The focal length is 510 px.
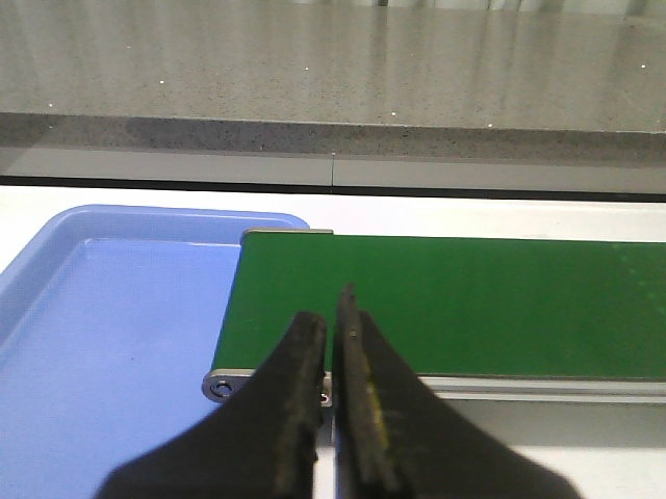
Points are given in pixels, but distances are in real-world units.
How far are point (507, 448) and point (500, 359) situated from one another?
0.287 metres

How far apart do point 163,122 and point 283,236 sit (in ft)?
0.782

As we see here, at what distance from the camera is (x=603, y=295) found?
1.268 feet

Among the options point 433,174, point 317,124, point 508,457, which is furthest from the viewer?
point 433,174

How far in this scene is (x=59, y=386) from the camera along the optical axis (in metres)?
0.383

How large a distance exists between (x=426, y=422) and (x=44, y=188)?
0.660 meters

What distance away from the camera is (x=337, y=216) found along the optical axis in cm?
58.9

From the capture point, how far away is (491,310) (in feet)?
1.219

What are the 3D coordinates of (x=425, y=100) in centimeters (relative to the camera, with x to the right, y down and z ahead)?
(11.4, -15.8, 64.1)

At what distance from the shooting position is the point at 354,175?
618 mm

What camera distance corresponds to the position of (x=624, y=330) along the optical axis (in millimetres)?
358

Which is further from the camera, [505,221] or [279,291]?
[505,221]

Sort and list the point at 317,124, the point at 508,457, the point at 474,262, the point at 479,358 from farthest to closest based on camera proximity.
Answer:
the point at 317,124
the point at 474,262
the point at 479,358
the point at 508,457

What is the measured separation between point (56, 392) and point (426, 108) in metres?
0.476

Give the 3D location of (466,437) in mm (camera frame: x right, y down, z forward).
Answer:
(18, 28, 69)

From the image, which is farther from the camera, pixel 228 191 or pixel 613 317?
pixel 228 191

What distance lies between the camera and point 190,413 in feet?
1.205

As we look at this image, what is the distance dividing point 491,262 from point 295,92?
14.03 inches

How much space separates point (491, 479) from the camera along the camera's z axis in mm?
60

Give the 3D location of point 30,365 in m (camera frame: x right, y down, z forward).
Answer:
(-0.235, 0.108, 0.399)

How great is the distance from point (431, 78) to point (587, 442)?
501 mm

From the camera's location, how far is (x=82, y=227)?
0.527m

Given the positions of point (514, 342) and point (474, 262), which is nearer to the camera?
point (514, 342)
